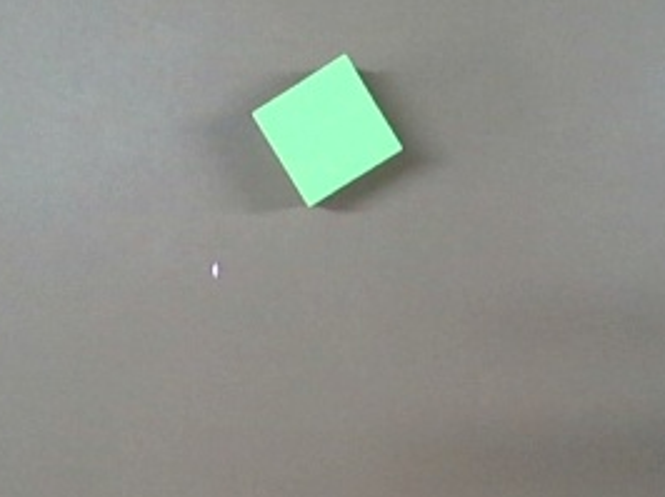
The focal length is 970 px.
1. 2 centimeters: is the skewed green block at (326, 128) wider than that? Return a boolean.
true
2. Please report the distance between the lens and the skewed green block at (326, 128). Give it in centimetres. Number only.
53.1
